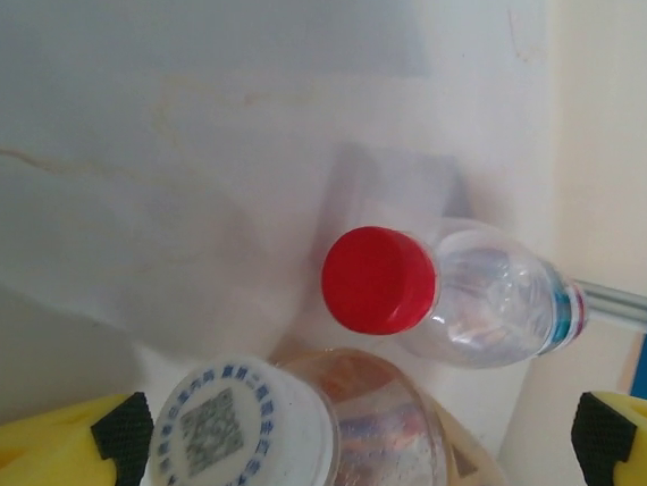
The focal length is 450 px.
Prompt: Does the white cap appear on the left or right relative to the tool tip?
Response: Left.

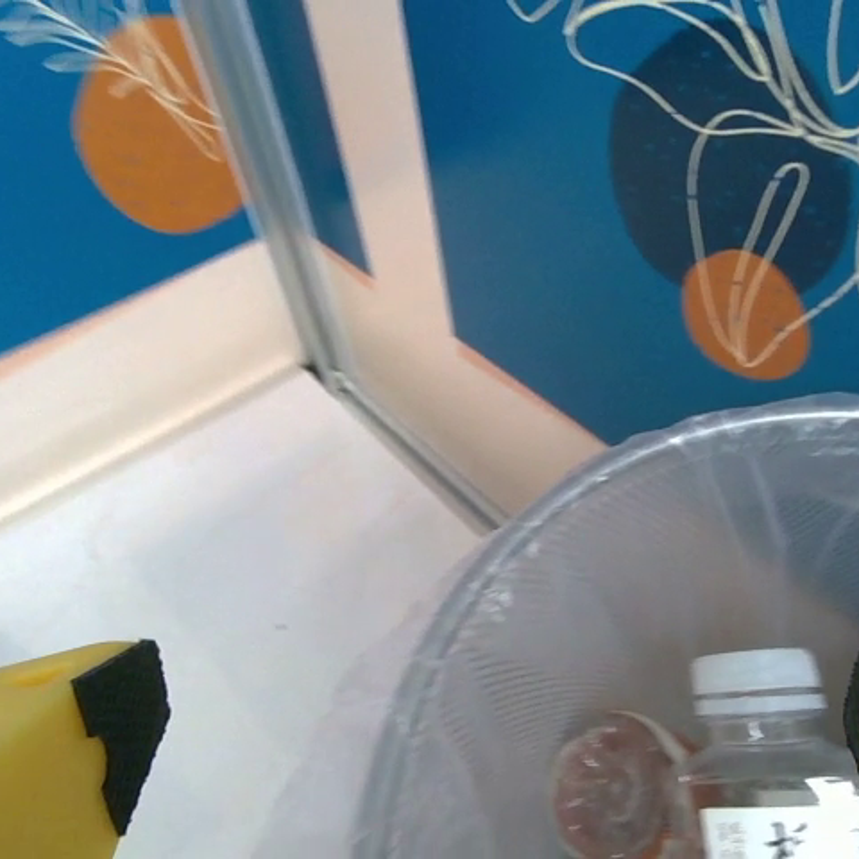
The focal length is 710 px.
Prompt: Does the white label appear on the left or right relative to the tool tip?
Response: Right.

